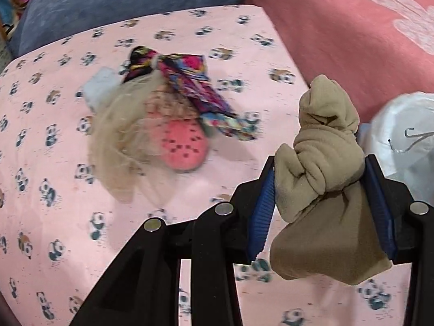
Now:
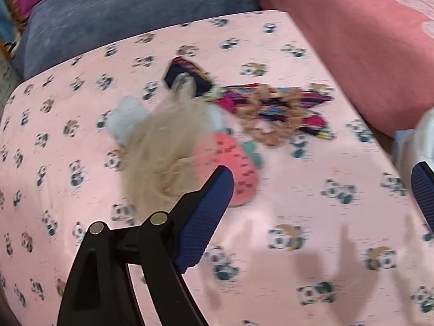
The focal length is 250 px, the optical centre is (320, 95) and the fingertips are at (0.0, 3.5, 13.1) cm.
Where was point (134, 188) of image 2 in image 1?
[96, 147]
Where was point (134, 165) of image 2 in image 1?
[99, 127]
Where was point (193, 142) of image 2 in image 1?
[149, 107]
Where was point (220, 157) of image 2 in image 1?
[171, 121]
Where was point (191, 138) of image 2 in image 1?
[148, 104]
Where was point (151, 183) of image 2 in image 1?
[110, 141]
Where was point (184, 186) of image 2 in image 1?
[138, 146]
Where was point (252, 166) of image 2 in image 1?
[201, 133]
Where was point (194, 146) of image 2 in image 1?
[150, 111]
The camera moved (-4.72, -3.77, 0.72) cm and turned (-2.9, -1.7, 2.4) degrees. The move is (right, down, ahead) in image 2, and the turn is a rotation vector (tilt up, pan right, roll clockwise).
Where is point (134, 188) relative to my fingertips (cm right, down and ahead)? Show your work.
In image 1: (96, 147)
Lens distortion: too large to triangulate
Depth by eye ~ 18.6 cm
Right of the camera ~ -18.6 cm
Down from the camera ~ 9.3 cm
From the fingertips = (right, down, depth) - fingertips = (-18.6, 9.3, 18.6) - (0.0, 3.5, 13.1) = (-18.6, 5.8, 5.5) cm
Between the fingers? no
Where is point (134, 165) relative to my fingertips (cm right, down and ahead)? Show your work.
In image 1: (99, 127)
Lens distortion: too large to triangulate
Depth by eye ~ 19.2 cm
Right of the camera ~ -18.6 cm
Down from the camera ~ 7.0 cm
From the fingertips = (right, down, depth) - fingertips = (-18.6, 7.0, 19.2) - (0.0, 3.5, 13.1) = (-18.6, 3.5, 6.1) cm
Between the fingers? no
